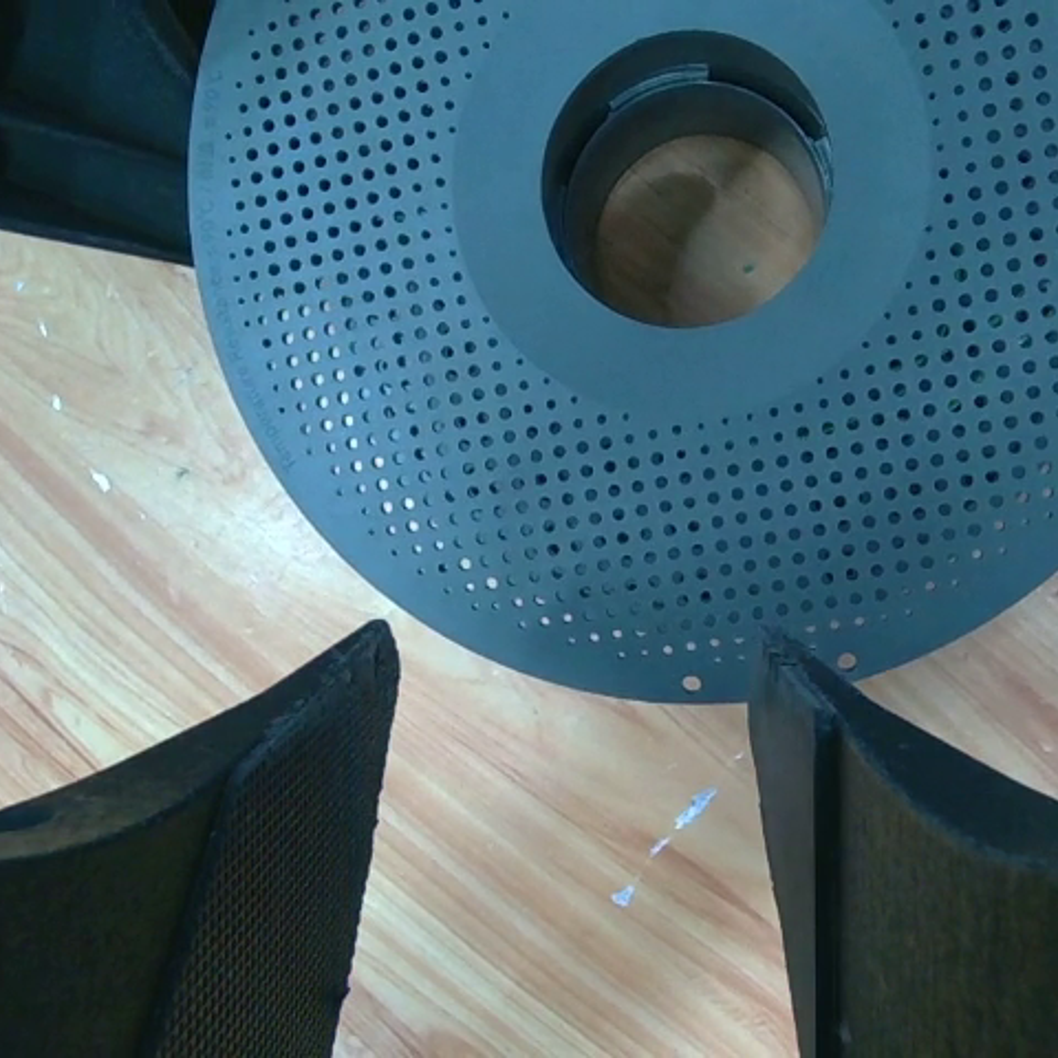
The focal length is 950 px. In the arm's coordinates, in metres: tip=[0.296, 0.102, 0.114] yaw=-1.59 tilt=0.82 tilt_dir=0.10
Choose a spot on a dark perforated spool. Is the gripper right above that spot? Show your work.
Dark perforated spool: pixel (618, 490)
Where the gripper would land: (606, 613)
Error right in the image ≈ 0.002 m
Error up in the image ≈ 0.024 m
Image right, in the arm's axes = (cos(yaw), sin(yaw)) = (cos(-1.59), sin(-1.59)) = (-0.019, -1.000)
Image up, in the arm's axes = (-sin(yaw), cos(yaw)) = (1.000, -0.019)
Move = error right · image right + error up · image up = 0.002 · (-0.019, -1.000) + 0.024 · (1.000, -0.019) = (0.024, -0.002) m
Goal = tip + move = (0.296, 0.102) + (0.024, -0.002) = (0.320, 0.100) m
Distance to move = √(0.024² + (-0.002)²) = 0.024 m
Lined up (within 0.02 m)? 0.024 ≥ 0.02, so no
